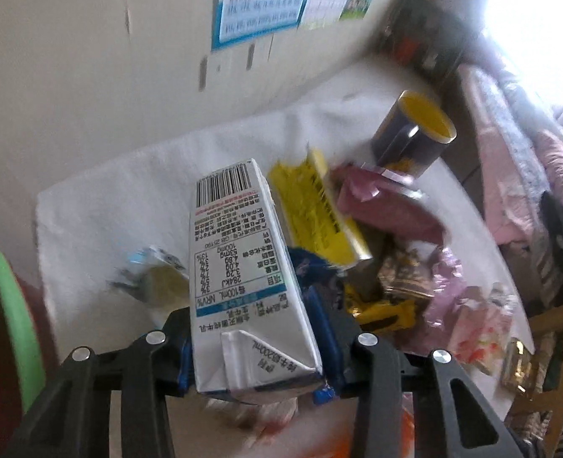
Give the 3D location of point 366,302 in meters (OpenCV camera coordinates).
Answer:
(0.064, 0.055, 0.182)

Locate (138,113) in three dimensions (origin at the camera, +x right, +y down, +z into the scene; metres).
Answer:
(-0.263, -0.216, 0.395)

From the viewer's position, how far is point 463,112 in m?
1.033

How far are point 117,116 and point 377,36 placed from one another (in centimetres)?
205.0

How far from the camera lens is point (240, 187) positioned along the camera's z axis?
0.371ft

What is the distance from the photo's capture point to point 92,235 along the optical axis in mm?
180

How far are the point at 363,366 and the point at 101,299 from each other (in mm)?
190

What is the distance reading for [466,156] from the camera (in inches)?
29.76

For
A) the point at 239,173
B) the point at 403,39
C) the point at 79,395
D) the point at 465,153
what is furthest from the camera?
the point at 403,39

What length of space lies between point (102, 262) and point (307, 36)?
0.933m

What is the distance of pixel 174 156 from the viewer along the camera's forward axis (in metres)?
0.235

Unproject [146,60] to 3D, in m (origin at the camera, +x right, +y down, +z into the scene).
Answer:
(-0.221, -0.286, 0.325)

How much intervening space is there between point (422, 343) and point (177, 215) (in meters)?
0.232

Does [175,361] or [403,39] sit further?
[403,39]

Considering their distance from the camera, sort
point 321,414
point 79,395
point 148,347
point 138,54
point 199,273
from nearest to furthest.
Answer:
point 79,395, point 148,347, point 199,273, point 321,414, point 138,54

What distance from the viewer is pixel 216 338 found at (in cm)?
7.0

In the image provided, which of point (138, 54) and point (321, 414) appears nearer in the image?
point (321, 414)

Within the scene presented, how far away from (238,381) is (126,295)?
0.153 m

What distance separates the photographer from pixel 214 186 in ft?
0.384

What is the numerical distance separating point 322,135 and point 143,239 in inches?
9.09

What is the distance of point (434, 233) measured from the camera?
0.231 m

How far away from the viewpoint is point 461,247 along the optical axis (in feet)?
0.935

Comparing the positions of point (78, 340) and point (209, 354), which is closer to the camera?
point (209, 354)
